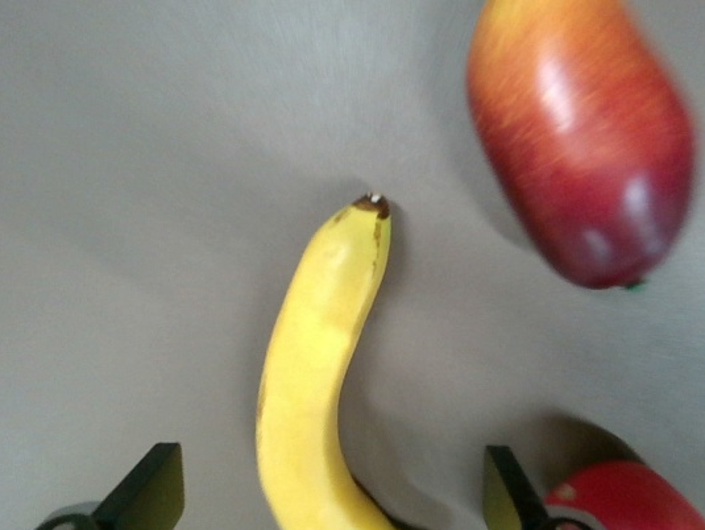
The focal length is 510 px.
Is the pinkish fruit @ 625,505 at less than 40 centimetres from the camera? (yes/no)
Yes
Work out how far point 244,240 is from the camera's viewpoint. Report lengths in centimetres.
About 25.1 centimetres
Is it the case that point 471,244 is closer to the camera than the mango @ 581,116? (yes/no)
No
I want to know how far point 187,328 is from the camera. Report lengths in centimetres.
About 26.6 centimetres
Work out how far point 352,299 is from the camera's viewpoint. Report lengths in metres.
About 0.210 metres
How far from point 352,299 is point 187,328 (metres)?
About 0.104 metres
